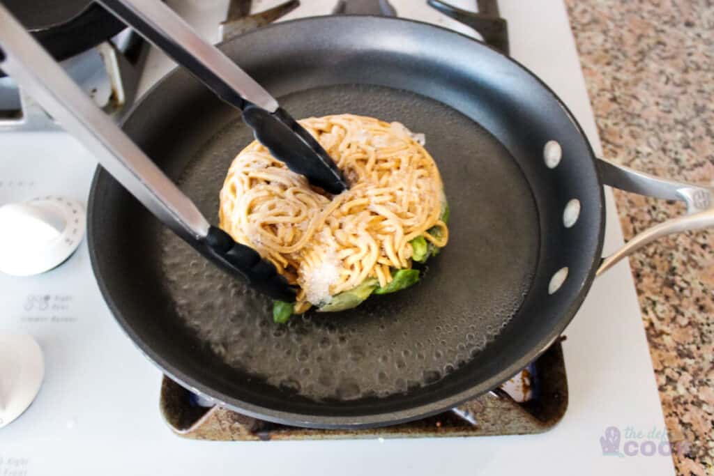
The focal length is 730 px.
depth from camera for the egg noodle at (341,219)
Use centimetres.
It's roughly 42.4 cm from the lens.
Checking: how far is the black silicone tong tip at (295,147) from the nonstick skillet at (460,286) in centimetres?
My estimate is 13.3 cm.
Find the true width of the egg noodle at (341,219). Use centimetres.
Around 13.1 cm, I'd say.
